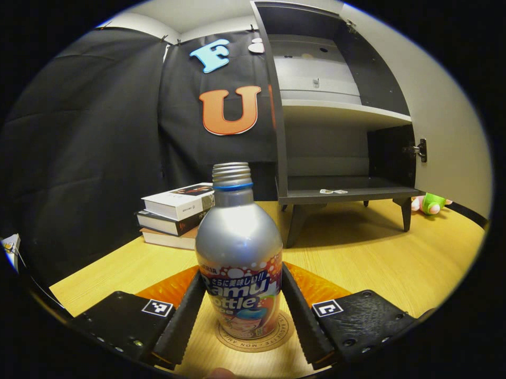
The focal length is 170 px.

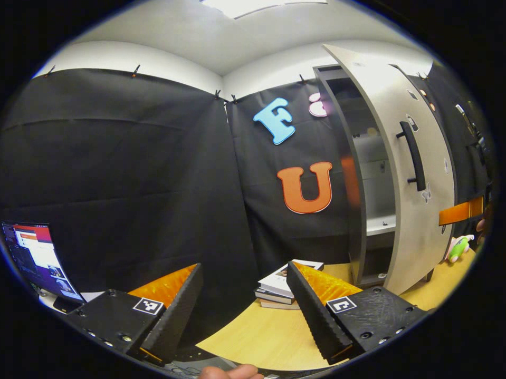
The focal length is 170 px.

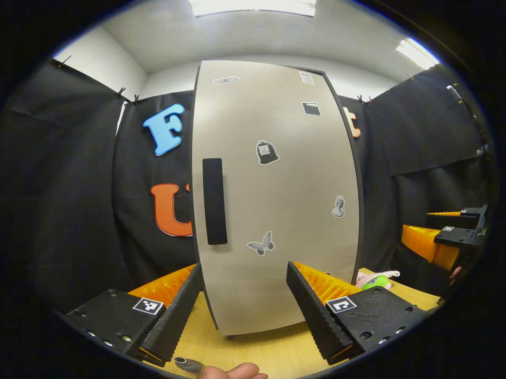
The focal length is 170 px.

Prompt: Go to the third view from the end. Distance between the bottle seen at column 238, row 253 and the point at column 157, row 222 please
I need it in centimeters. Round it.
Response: 35

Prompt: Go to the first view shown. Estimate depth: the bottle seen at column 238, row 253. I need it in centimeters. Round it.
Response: 9

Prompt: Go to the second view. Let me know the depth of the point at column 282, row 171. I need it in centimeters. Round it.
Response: 95

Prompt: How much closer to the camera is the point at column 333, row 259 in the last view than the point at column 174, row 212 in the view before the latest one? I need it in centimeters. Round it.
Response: 39

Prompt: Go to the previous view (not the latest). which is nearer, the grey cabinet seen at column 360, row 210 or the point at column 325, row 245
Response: grey cabinet seen at column 360, row 210

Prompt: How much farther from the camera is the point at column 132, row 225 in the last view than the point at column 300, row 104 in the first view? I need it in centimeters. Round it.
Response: 42

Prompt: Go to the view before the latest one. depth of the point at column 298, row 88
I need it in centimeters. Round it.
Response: 92

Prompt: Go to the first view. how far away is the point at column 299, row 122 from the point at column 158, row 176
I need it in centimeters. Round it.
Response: 72

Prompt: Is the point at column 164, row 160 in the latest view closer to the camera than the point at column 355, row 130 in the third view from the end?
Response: No.

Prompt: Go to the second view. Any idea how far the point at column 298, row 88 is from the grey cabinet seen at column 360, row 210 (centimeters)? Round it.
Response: 100

